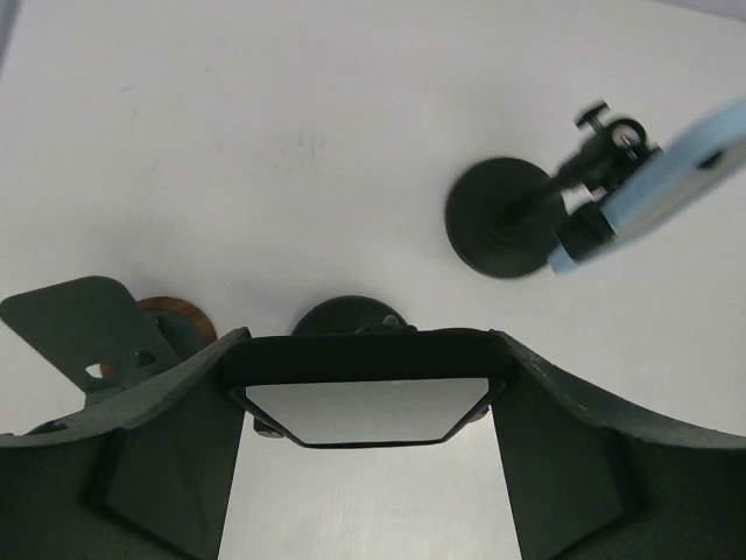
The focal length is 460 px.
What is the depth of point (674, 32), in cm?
46.2
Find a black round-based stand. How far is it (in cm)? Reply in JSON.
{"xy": [498, 247], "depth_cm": 39.8}
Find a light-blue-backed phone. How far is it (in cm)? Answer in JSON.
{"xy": [674, 177], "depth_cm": 17.5}
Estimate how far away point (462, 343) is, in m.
0.113
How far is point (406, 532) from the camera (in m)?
0.376
